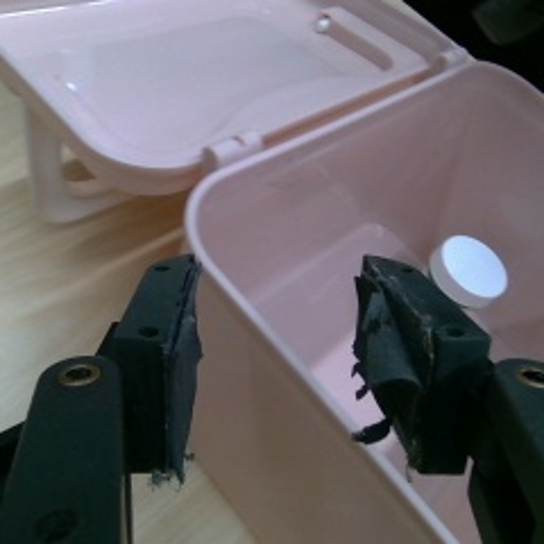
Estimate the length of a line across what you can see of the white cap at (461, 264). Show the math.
Actual size ~ 4.0 cm
Endpoints: (438, 245), (497, 295)
Size in the image = sqrt((497 - 438)**2 + (295 - 245)**2) = 77 px
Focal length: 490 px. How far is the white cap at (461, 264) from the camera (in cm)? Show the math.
Depth = focal length * actual size / size in the image = 490 * 4.0 / 77 = 25.5 cm
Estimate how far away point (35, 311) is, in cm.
24.5
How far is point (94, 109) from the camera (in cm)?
20.4
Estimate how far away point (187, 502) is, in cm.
21.7
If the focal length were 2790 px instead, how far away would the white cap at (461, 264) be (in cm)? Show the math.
Depth = focal length * actual size / size in the image = 2790 * 4.0 / 77 = 144.9 cm
